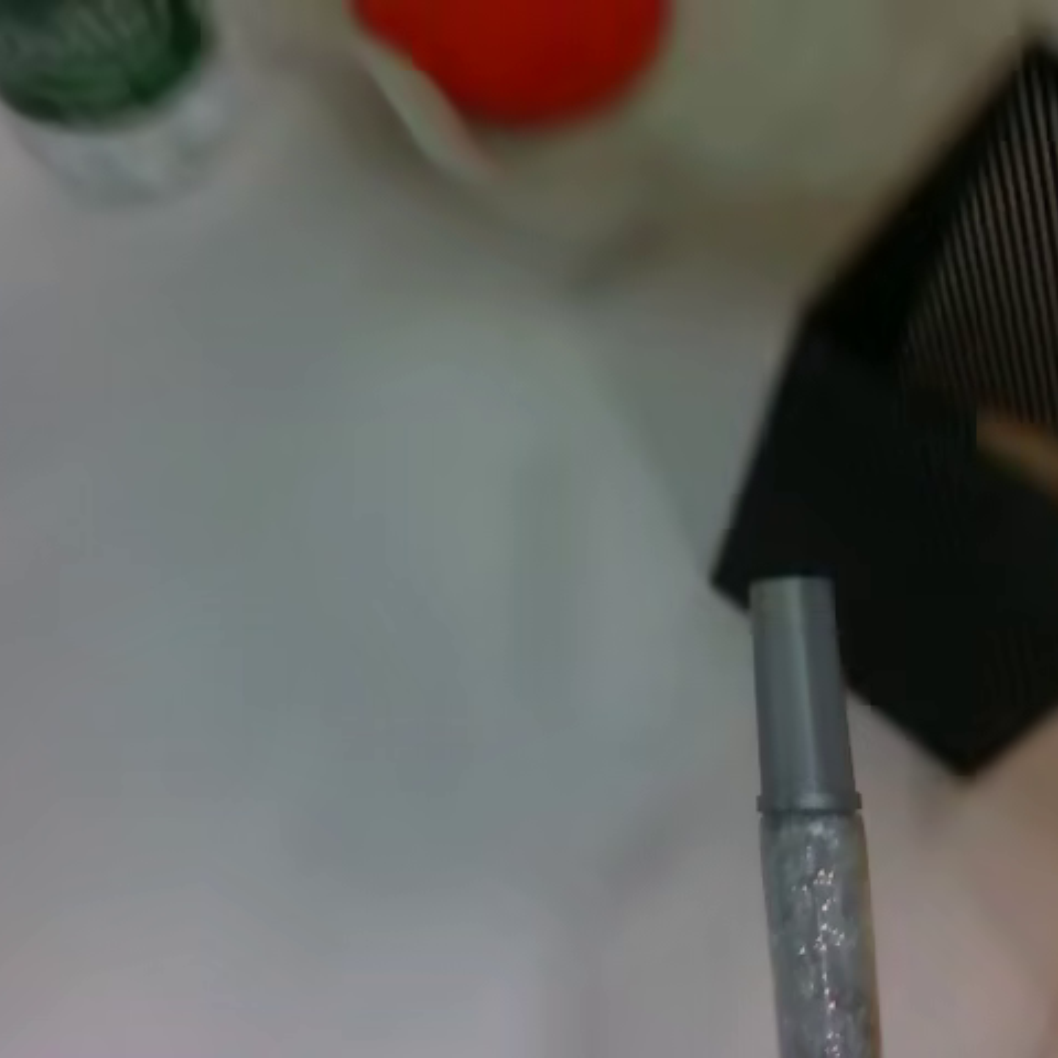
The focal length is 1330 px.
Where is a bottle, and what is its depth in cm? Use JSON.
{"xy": [113, 87], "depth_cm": 32.7}
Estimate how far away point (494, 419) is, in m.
0.336
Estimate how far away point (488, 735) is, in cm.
30.5
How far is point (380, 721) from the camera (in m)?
0.306
